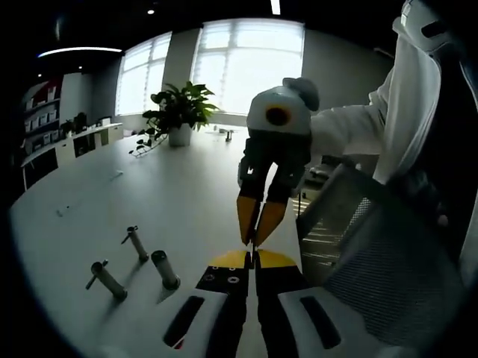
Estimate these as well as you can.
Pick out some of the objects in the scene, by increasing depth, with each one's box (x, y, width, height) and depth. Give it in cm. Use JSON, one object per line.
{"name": "metal cylinder", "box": [151, 251, 29, 38], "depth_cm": 15.5}
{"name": "green potted plant", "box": [140, 81, 78, 65], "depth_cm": 69.0}

